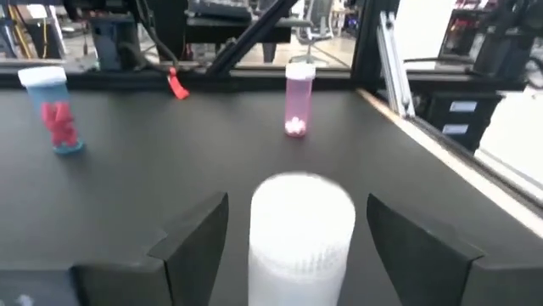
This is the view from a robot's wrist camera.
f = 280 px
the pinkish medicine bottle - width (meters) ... 0.023
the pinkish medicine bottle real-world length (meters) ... 0.067
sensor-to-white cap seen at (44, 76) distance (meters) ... 0.197
